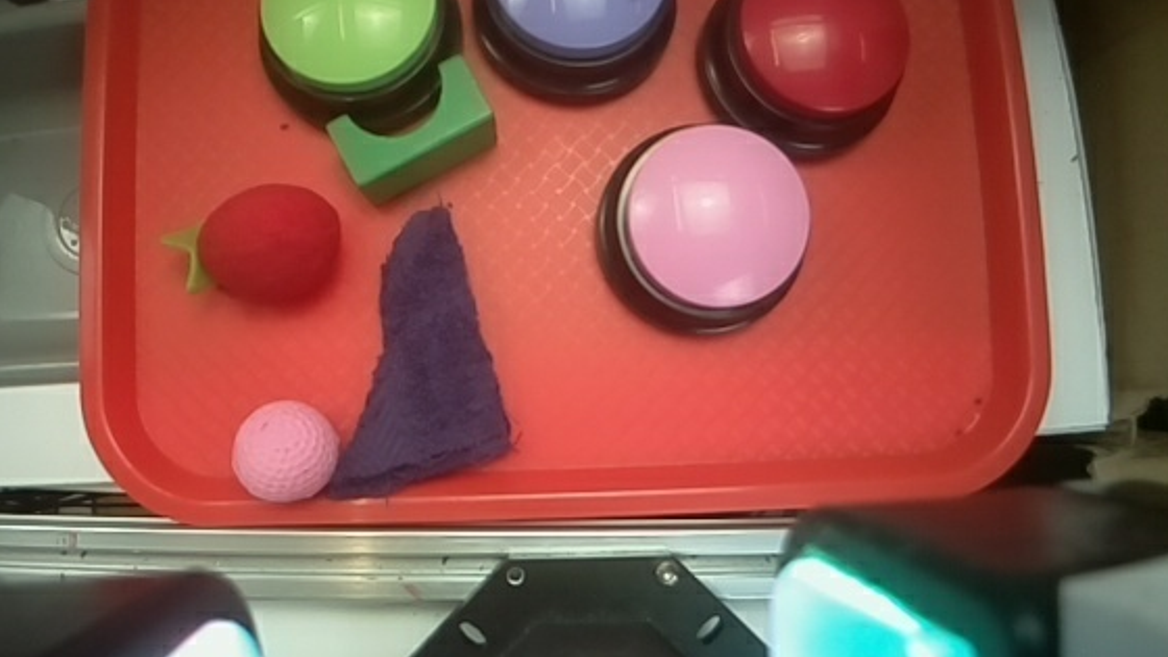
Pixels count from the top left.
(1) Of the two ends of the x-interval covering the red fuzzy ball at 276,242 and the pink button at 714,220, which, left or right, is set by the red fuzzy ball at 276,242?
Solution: Left
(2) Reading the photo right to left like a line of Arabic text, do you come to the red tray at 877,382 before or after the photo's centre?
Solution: Before
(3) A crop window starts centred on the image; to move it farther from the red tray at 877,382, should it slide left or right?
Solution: Left
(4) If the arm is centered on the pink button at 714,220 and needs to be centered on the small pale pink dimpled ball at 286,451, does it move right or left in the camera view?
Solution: Left
